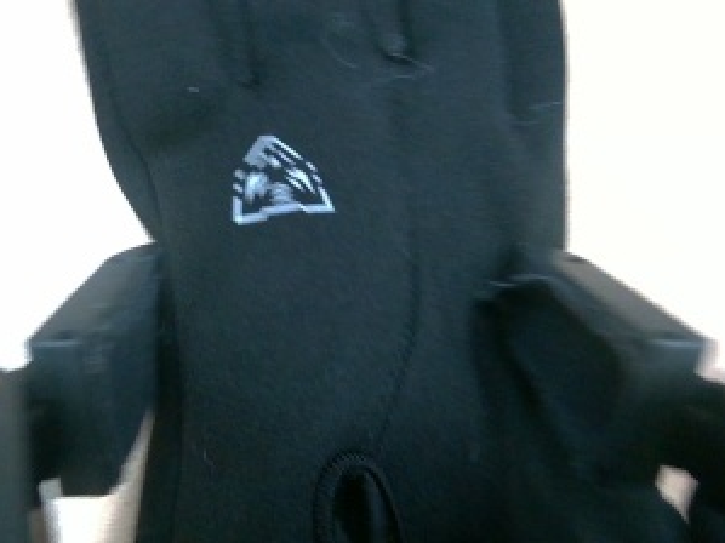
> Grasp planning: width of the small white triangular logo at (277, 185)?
1.8 centimetres.
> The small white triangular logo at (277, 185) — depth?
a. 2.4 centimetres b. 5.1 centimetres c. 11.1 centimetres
c
